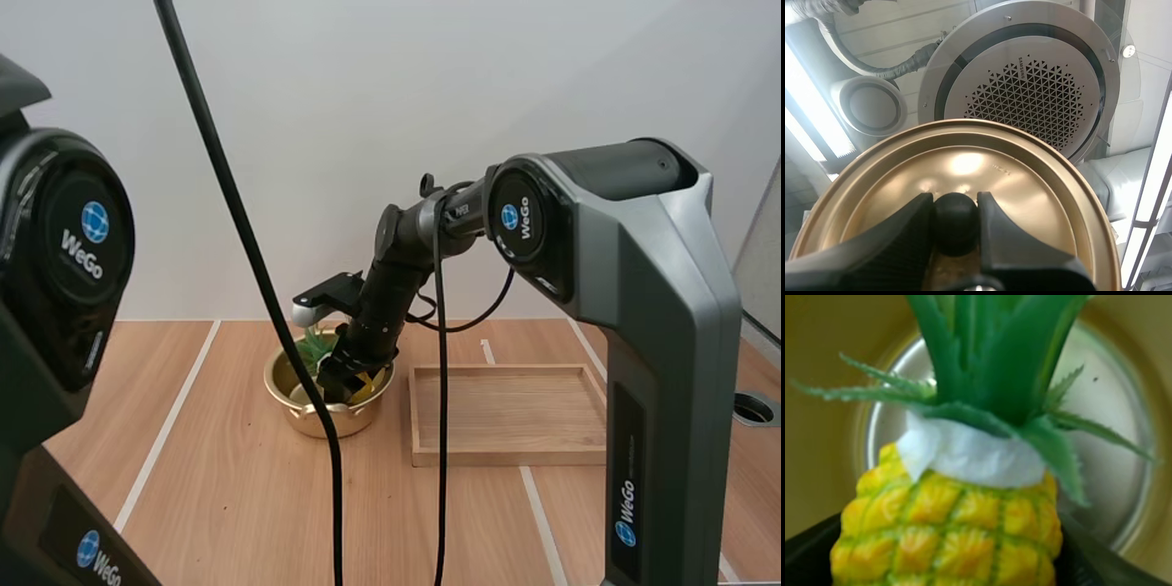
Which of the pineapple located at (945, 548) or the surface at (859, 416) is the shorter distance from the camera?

pineapple located at (945, 548)

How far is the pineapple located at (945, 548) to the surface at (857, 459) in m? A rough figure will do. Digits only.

0.10

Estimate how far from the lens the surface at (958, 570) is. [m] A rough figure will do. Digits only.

0.08

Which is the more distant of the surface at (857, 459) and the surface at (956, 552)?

surface at (857, 459)

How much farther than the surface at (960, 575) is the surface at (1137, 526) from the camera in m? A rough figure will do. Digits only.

0.06

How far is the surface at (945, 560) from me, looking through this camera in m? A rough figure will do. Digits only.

0.08

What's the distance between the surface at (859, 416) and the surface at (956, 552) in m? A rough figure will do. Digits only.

0.10

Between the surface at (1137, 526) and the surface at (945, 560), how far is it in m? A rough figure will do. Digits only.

0.10

